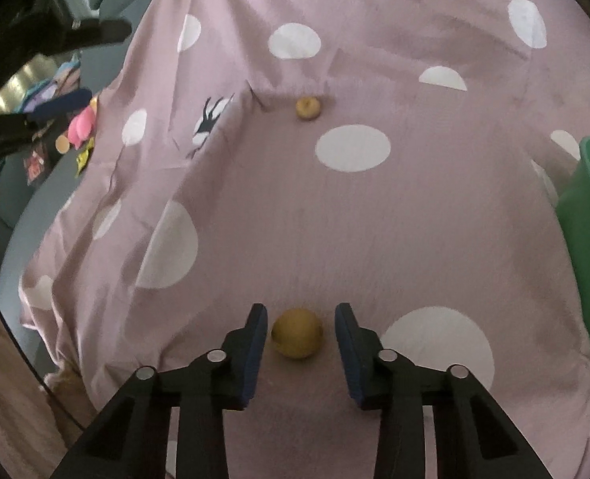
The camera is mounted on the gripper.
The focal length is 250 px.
camera to the surface at (404, 381) longer than camera to the surface at (458, 176)? Reply YES or NO.
=> NO
Quick sanity check: the surface at (480, 375) more than 21 centimeters out from the camera? Reply YES or NO.
=> NO
Checking: how far is the round yellow fruit located at (297, 333) from my camera right now, in cm?
=> 11 centimeters
The surface at (314, 77) or the surface at (328, 240), which one's closer?
=> the surface at (328, 240)
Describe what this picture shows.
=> A black two-fingered gripper reaches over a dusty pink cloth with white spots, with a round yellowish object between its fingers, a smaller one farther away, and part of a green object at the right edge.
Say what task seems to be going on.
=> Picking up a small round yellowish object
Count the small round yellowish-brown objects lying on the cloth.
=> Two
